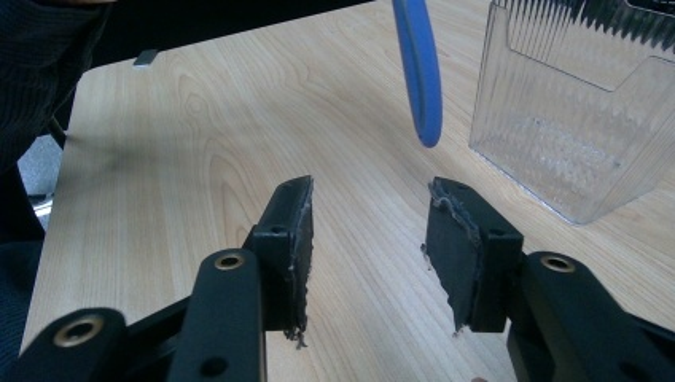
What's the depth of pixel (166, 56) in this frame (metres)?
0.452 m.

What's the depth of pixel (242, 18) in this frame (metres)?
0.597 m.

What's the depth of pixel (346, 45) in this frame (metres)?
0.436 m.

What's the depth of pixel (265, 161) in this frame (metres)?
0.278 m.

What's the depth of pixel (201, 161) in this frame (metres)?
0.285 m.

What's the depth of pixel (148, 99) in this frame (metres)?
0.370 m.

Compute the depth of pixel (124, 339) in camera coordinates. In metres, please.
0.057 m.

